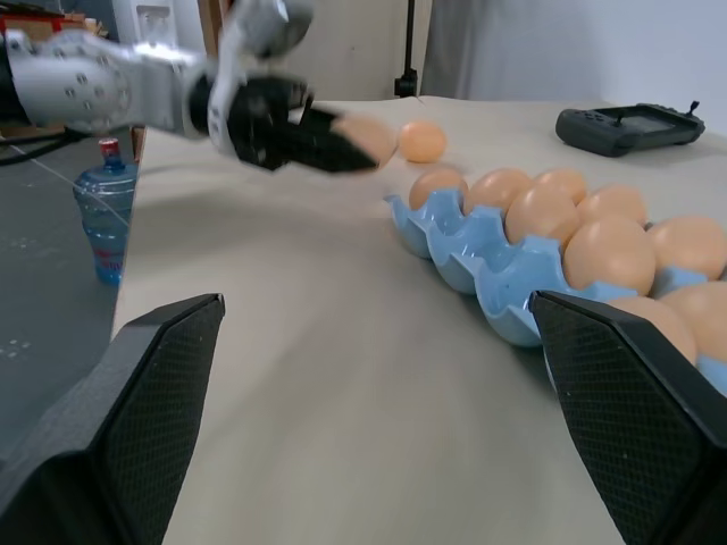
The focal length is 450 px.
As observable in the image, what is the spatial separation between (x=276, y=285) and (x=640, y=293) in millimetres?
183

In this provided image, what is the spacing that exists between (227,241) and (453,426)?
0.188 metres

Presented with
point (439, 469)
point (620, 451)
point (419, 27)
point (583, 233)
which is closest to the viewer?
point (620, 451)

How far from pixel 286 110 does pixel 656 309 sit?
248 mm

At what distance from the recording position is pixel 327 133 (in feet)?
0.979

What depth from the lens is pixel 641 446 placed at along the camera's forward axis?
0.066 meters

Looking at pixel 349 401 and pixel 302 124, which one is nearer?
pixel 349 401

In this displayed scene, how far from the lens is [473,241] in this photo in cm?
26.3

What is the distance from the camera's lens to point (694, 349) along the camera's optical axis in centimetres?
16.7

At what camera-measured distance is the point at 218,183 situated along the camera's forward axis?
1.238 ft

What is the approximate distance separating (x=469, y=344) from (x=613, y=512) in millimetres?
145

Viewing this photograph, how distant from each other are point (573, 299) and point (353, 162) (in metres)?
0.227

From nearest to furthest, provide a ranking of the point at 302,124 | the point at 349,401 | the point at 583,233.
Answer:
1. the point at 349,401
2. the point at 583,233
3. the point at 302,124

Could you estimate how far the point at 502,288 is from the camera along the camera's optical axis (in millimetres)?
224

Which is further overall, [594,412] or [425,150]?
[425,150]

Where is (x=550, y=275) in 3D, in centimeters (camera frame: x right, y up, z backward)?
(9.6, -0.4, -22.1)

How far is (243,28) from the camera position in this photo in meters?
0.286

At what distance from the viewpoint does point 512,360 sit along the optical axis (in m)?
0.209

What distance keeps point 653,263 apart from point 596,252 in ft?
0.088

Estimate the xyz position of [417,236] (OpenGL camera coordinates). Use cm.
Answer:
(3.6, 1.9, -27.0)

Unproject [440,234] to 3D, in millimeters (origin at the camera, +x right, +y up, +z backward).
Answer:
(47, 19, -255)

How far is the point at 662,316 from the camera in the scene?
0.558ft

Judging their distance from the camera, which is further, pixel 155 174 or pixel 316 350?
pixel 155 174
